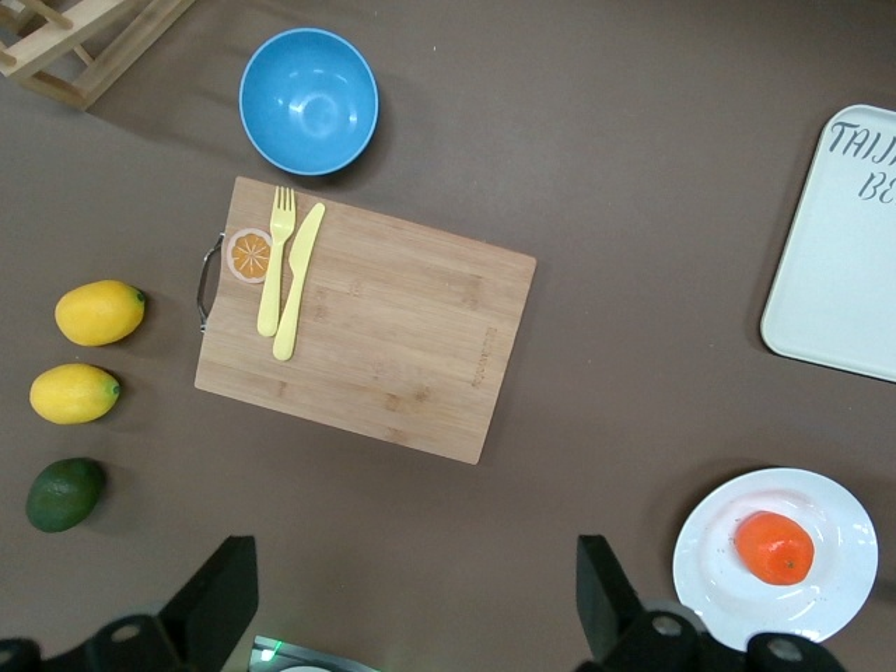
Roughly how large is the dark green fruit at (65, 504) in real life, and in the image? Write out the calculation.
Real span ≈ 7.6 cm
Edges: (65, 459), (65, 529)
Span in the image = 529 − 459 = 70 px
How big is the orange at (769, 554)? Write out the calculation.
Real span ≈ 7.3 cm
Edges: (758, 578), (788, 518)
Span in the image = √((788 − 758)² + (578 − 518)²) = 67 px
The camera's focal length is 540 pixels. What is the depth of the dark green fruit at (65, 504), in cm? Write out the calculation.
Distance from the camera = focal length × real span ÷ span in the image = 540 × 7.6 ÷ 70 = 58.6 cm
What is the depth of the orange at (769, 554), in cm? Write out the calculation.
Distance from the camera = focal length × real span ÷ span in the image = 540 × 7.3 ÷ 67 = 58.8 cm
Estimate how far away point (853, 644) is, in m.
0.64
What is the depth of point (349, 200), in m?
0.58
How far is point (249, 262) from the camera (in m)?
0.57
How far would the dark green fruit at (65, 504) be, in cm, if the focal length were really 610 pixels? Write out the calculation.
Distance from the camera = focal length × real span ÷ span in the image = 610 × 7.6 ÷ 70 = 66.2 cm
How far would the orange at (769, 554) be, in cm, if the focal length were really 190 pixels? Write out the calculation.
Distance from the camera = focal length × real span ÷ span in the image = 190 × 7.3 ÷ 67 = 20.7 cm
